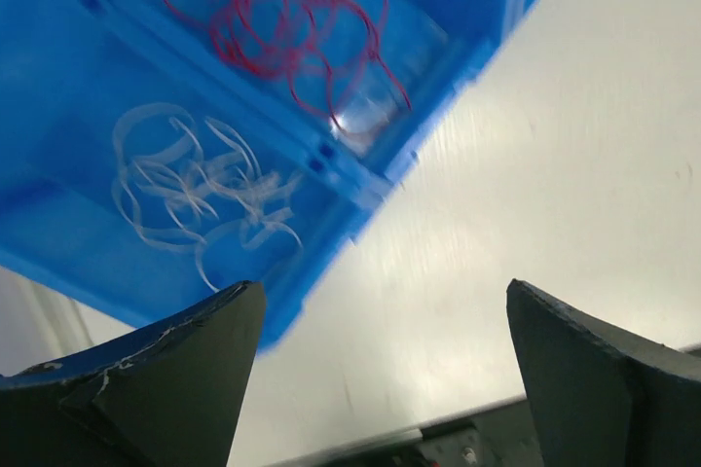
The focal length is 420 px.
the blue bin at x=89, y=65 sideways correction = 21.1 centimeters to the left
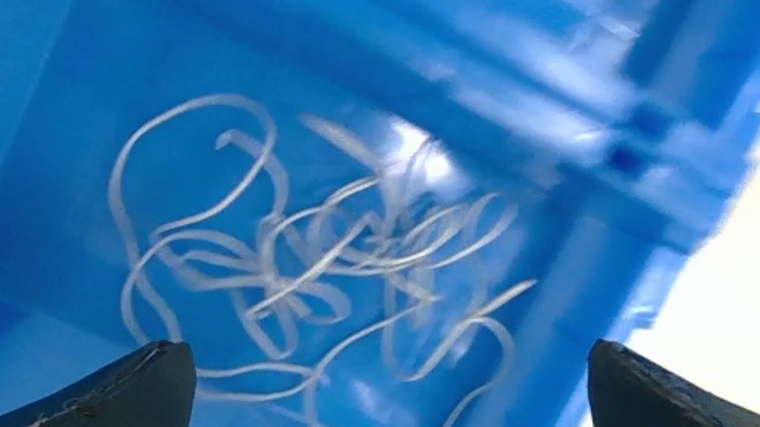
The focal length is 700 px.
the blue bin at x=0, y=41 sideways correction = 11.3 centimeters to the left
